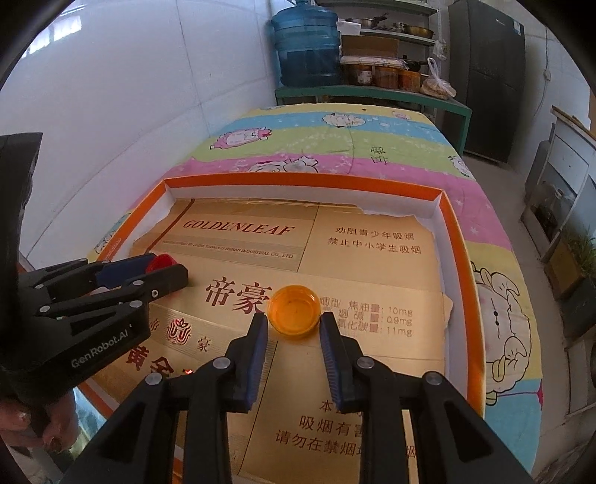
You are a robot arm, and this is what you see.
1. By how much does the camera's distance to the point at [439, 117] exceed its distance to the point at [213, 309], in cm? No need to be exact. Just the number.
140
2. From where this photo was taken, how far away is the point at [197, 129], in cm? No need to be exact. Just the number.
40
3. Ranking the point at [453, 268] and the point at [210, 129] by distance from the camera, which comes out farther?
point at [210, 129]
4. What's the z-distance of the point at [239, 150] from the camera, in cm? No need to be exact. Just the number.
33
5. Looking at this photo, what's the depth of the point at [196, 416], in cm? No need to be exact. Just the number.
5
